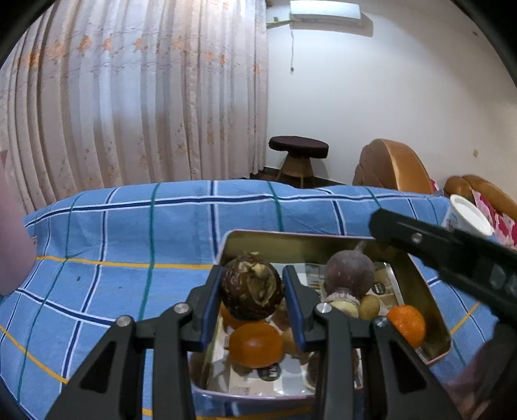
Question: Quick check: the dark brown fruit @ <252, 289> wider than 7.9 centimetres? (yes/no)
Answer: no

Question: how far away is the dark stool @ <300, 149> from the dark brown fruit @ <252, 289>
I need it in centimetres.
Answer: Estimated: 181.7 centimetres.

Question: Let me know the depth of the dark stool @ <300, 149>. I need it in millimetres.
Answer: Maybe 1713 millimetres.

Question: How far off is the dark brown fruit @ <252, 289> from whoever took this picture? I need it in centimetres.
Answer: Maybe 9.7 centimetres.

